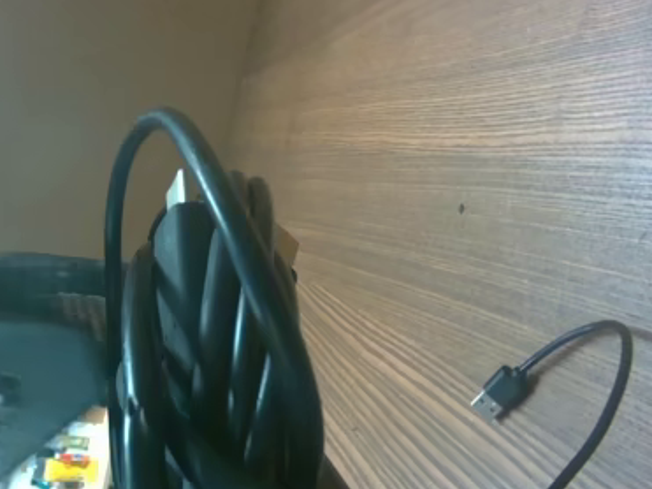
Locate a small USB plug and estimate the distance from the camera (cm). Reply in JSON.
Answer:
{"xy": [498, 391], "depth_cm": 29.1}

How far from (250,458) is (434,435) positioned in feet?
0.91

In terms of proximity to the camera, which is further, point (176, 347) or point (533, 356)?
point (533, 356)

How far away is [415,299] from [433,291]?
1.6 centimetres

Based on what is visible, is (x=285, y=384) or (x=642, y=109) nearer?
(x=285, y=384)

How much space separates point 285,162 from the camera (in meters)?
0.61

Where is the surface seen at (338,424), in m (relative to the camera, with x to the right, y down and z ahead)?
(0.007, 0.132, 0.425)

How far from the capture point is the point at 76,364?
0.09m

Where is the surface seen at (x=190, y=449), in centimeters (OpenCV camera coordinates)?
(-1.8, 2.7, 7.5)

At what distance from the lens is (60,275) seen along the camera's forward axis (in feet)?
0.59

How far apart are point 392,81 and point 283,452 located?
1.322 feet

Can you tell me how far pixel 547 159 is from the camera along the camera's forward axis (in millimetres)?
299

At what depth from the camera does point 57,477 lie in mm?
2066

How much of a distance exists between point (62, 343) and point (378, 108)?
0.40 meters

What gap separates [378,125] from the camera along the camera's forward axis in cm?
45.4

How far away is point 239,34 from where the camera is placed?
2.676 ft

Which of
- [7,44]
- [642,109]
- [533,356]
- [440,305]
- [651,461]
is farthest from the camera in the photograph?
[7,44]

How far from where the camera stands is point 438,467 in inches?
12.87
